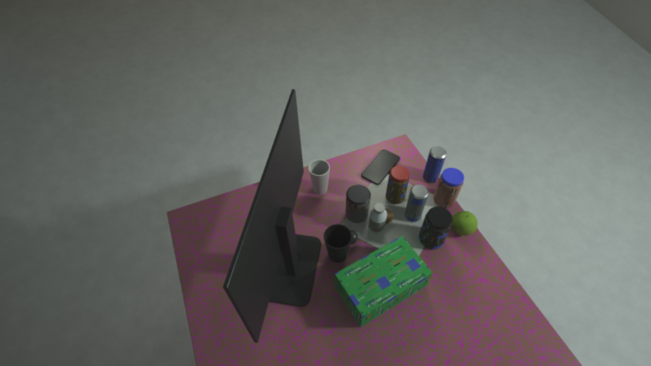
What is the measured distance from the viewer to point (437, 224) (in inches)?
42.56

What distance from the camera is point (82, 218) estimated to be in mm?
2044

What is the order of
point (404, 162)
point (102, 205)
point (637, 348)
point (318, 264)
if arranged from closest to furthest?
1. point (318, 264)
2. point (404, 162)
3. point (637, 348)
4. point (102, 205)

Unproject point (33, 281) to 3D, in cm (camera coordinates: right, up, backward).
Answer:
(-136.7, -46.1, -183.3)

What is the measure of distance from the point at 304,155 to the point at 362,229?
1122 mm

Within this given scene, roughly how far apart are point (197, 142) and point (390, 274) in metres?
1.70

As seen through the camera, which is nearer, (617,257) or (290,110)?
(290,110)

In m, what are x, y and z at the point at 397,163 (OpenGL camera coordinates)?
(0.253, 0.071, -1.386)

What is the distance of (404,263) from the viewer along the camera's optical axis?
1.06 metres

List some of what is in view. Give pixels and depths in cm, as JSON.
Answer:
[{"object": "can", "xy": [434, 164], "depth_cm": 125.2}, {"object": "box", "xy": [381, 280], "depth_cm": 103.0}, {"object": "jar", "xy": [397, 184], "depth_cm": 119.2}, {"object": "cup", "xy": [320, 180], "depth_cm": 123.8}]

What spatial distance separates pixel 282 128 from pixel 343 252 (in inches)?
16.14

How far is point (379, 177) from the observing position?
1340 millimetres

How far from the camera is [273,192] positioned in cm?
86.3

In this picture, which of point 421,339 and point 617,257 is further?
point 617,257

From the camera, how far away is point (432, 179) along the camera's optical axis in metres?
1.31

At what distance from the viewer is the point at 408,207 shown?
46.99 inches

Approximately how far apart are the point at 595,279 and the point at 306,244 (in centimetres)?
143.4

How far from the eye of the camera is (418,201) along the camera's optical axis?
114.4 centimetres
